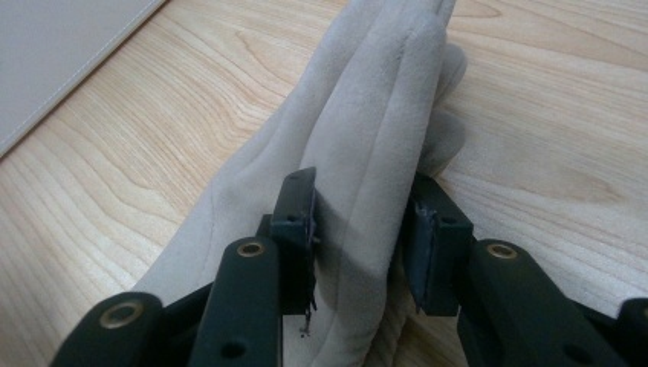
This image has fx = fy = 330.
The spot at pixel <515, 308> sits 5 centimeters from the camera.
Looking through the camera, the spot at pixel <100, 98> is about 20 centimeters away.
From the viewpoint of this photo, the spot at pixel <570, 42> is 13 centimeters away.
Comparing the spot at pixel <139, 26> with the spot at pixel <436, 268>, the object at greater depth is the spot at pixel <139, 26>.
